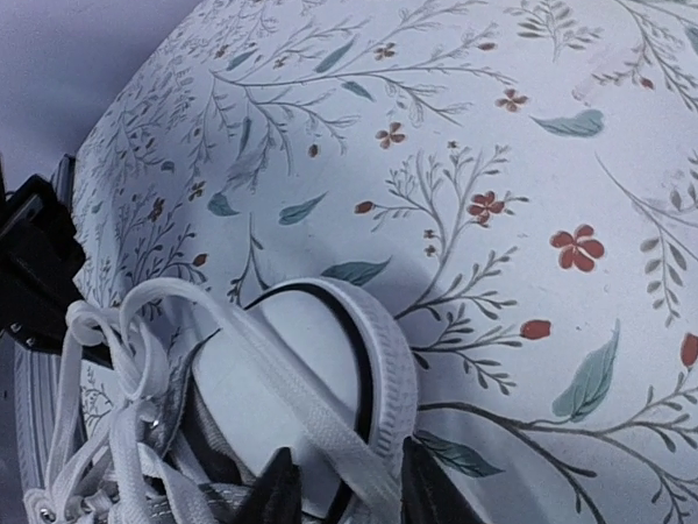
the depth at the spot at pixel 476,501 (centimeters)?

The spot at pixel 476,501 sits about 9.9 centimeters away.

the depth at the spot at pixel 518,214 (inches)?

4.9 inches.

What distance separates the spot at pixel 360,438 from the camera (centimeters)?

Estimated at 8.7 centimeters.

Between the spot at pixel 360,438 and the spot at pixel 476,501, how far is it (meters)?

It's about 0.047 meters.

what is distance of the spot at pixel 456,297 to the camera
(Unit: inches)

Around 5.0 inches.

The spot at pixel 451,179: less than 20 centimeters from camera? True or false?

true

